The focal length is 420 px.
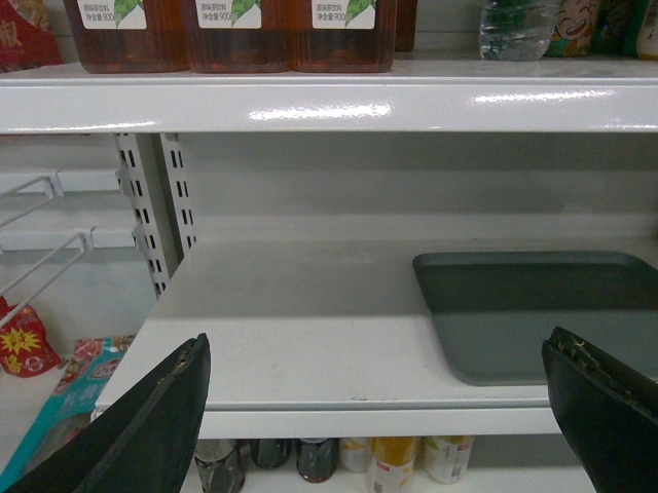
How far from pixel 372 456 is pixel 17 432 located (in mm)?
547

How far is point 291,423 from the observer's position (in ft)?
1.342

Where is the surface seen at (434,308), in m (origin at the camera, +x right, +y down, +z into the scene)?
(0.121, 0.068, 0.532)

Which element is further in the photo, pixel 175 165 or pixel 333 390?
pixel 175 165

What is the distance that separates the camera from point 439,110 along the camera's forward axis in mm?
264

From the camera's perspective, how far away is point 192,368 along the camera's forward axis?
9.0 centimetres

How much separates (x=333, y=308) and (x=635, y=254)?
1.678 feet

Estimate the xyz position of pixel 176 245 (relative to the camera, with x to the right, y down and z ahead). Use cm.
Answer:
(-28.2, -1.7, 71.9)

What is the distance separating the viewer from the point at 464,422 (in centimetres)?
41.1

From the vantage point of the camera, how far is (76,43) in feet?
0.863

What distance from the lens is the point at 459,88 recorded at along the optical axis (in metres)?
0.259

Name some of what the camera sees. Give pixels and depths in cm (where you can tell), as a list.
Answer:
- silver tray (544, 312)
- shelf (298, 319): 52.4 cm

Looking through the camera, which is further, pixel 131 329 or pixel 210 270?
pixel 131 329

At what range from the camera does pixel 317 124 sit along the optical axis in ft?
0.887

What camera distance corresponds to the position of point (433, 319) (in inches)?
20.19

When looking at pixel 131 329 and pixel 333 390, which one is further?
pixel 131 329

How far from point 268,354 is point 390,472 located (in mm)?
254

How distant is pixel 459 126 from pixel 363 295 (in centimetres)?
33.5
